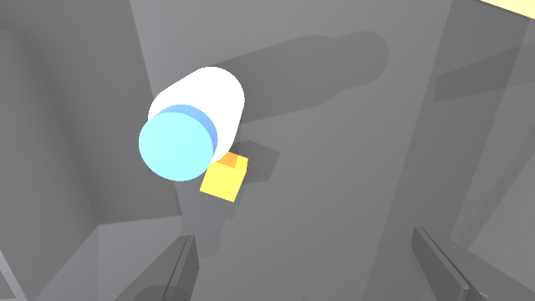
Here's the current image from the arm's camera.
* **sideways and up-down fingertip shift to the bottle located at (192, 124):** Left 4 cm, up 4 cm
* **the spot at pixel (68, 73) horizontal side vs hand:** Left
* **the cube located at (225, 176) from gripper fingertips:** 11 cm
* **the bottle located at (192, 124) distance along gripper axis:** 3 cm
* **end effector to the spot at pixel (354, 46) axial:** 12 cm
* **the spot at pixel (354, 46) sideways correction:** Right 4 cm
